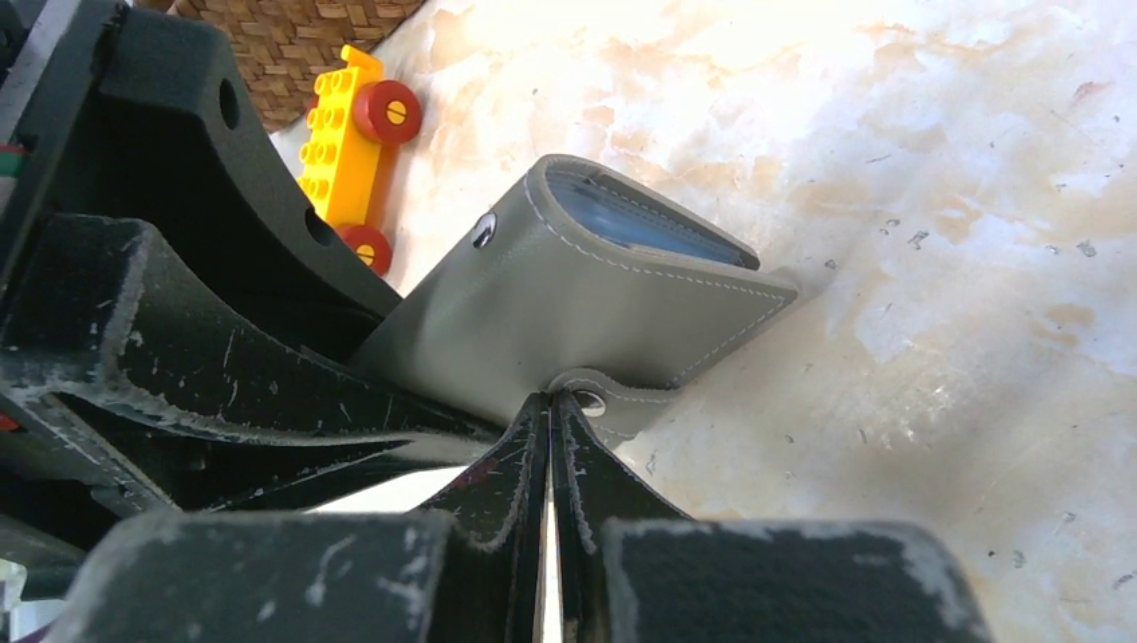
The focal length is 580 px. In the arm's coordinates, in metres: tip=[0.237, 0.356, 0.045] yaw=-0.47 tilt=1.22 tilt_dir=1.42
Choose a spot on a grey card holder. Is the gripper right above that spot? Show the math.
Grey card holder: pixel (594, 295)
Where the gripper would land: (553, 405)
Gap right in the picture ≈ 0.034 m
Gap up in the picture ≈ 0.016 m
Picture right, in the arm's axes = (cos(yaw), sin(yaw)) = (cos(-0.47), sin(-0.47)) = (0.892, -0.453)
Picture up, in the arm's axes = (-sin(yaw), cos(yaw)) = (0.453, 0.892)
Move = gap right × picture right + gap up × picture up = 0.034 × (0.892, -0.453) + 0.016 × (0.453, 0.892) = (0.038, -0.001) m
New position = tip + move = (0.237, 0.356) + (0.038, -0.001) = (0.275, 0.355) m
Length of the move = √(0.038² + (-0.001)²) = 0.038 m
Lined up (within 0.02 m)? 0.038 ≥ 0.02, so no
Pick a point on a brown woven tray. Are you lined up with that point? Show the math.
Brown woven tray: pixel (290, 34)
Where the gripper would land: (553, 405)
Gap right in the picture ≈ -0.160 m
Gap up in the picture ≈ 0.187 m
Picture right, in the arm's axes = (cos(yaw), sin(yaw)) = (cos(-0.47), sin(-0.47)) = (0.892, -0.453)
Picture up, in the arm's axes = (-sin(yaw), cos(yaw)) = (0.453, 0.892)
Move = gap right × picture right + gap up × picture up = -0.160 × (0.892, -0.453) + 0.187 × (0.453, 0.892) = (-0.058, 0.239) m
New position = tip + move = (0.237, 0.356) + (-0.058, 0.239) = (0.179, 0.595) m
Length of the move = √((-0.058)² + 0.239²) = 0.246 m
Lined up (within 0.02 m)? 0.246 ≥ 0.02, so no
